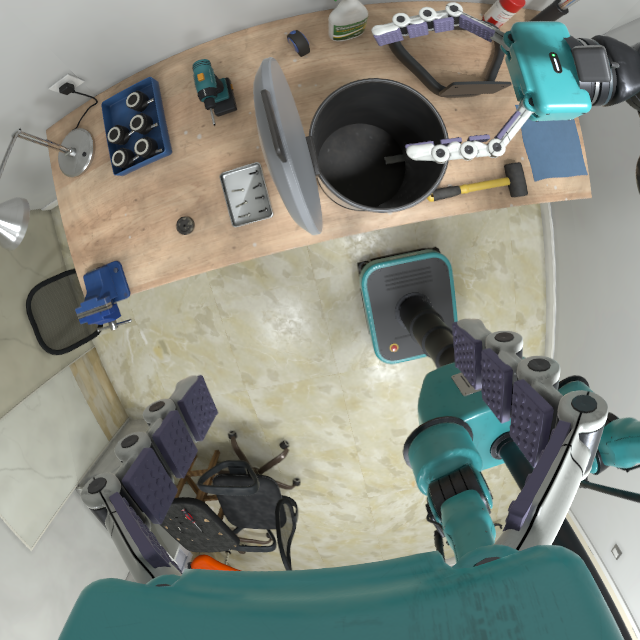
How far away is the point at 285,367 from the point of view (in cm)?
201.4

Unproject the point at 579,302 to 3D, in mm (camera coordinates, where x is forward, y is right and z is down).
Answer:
(1486, 1476, -100)

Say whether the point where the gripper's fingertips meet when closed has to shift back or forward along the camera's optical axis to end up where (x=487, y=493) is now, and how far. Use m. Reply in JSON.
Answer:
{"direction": "forward", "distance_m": 0.341}

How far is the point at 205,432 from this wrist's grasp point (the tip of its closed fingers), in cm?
6.2

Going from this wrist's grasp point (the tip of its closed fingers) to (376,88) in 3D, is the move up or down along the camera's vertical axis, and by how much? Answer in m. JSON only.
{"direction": "up", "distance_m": 0.447}

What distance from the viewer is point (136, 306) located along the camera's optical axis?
1901 millimetres

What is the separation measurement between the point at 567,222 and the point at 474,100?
1158 mm

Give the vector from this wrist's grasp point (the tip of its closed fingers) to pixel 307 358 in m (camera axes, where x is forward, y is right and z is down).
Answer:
(1.843, -0.079, 0.209)

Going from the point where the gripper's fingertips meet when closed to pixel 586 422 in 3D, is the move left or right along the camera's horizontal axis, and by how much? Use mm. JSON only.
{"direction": "right", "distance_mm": 62}

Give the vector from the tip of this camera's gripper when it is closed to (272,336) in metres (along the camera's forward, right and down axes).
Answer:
(1.800, -0.285, 0.074)

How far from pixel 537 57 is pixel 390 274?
1423 millimetres

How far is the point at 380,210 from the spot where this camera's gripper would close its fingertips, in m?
0.457

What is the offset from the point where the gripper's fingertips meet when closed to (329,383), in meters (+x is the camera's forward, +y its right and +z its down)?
(1.898, 0.056, 0.373)

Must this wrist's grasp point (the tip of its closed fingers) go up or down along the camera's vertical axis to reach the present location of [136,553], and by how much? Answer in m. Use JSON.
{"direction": "down", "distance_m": 0.031}

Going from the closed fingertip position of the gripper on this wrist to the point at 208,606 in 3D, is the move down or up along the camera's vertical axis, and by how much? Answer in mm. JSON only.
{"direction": "down", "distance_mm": 17}

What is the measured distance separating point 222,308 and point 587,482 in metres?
1.862

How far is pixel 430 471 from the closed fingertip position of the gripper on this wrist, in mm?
560

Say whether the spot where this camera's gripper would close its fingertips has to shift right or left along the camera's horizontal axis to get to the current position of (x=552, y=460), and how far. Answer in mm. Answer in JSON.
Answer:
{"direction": "right", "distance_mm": 48}

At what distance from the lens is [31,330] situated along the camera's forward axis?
1.441 m

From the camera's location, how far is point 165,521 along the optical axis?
168.9 cm
